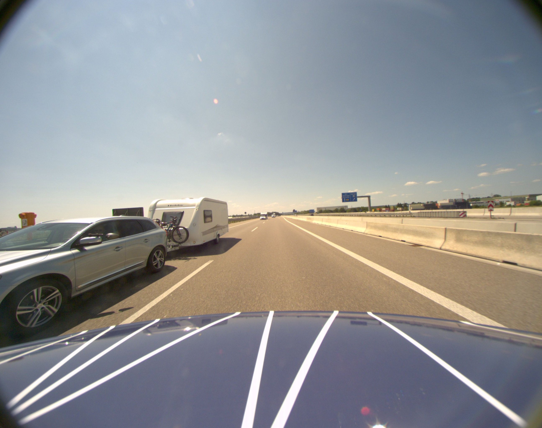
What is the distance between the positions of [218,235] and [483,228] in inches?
478

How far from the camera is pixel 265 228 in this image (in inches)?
851

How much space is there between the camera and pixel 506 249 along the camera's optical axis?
16.6ft

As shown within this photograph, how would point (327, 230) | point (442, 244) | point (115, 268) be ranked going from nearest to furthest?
point (115, 268)
point (442, 244)
point (327, 230)

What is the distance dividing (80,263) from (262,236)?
1134cm

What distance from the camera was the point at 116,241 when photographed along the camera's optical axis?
440 cm

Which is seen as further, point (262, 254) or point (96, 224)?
point (262, 254)

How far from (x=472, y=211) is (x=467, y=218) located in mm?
11831

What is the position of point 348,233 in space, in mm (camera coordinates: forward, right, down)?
(13915, 5605, 1309)

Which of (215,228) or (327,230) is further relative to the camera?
(327,230)

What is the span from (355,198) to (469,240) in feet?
256

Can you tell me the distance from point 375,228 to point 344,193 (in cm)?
7143

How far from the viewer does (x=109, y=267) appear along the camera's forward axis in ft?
12.6

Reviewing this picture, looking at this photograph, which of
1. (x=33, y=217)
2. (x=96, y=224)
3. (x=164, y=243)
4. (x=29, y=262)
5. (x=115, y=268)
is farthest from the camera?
(x=33, y=217)

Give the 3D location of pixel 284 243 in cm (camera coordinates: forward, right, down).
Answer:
(1051, 69, 153)

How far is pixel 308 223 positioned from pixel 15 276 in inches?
1109

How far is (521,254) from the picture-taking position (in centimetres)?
476

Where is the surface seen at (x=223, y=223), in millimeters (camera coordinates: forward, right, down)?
(11976, -3073, 476)

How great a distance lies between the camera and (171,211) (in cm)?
838

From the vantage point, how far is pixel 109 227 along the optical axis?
4.29 meters

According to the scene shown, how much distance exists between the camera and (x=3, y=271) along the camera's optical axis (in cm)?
267

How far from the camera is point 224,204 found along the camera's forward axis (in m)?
12.5

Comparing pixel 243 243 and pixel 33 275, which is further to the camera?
pixel 243 243
